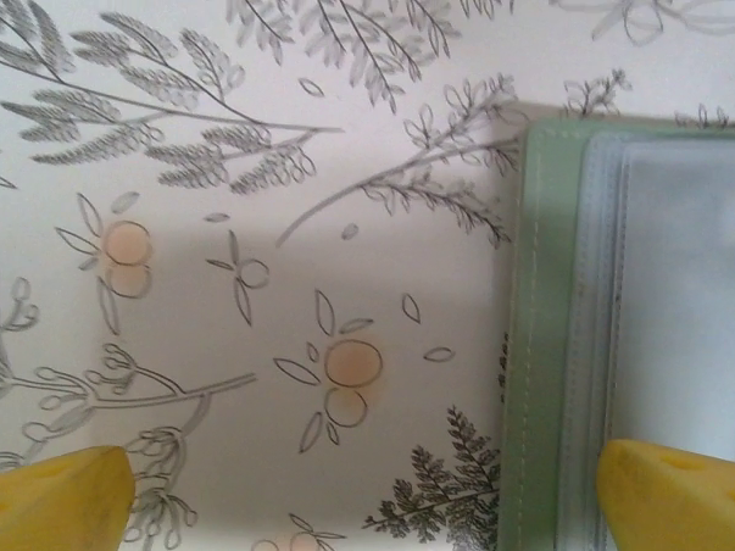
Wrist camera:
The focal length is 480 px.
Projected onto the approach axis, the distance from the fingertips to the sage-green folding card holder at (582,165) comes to 3.5 centimetres.
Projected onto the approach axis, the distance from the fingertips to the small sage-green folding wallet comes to 2.3 centimetres.
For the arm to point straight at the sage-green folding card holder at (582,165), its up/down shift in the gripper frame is 5.2 centimetres up.
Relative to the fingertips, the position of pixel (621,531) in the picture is lower.
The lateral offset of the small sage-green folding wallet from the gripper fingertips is 5.6 centimetres right.
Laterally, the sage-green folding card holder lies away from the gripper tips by 4.7 centimetres right.
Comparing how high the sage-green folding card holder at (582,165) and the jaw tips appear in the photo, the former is higher.
